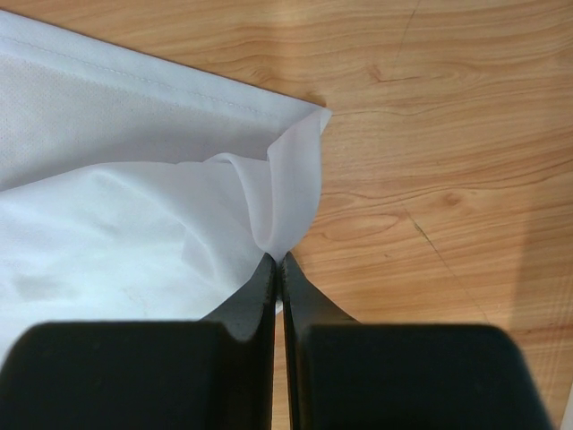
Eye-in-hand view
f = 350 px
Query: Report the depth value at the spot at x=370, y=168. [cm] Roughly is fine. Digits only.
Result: 18
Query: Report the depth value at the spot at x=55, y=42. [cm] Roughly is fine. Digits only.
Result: 15
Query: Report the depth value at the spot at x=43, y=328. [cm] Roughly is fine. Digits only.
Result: 3
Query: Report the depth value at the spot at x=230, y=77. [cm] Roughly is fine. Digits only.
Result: 16
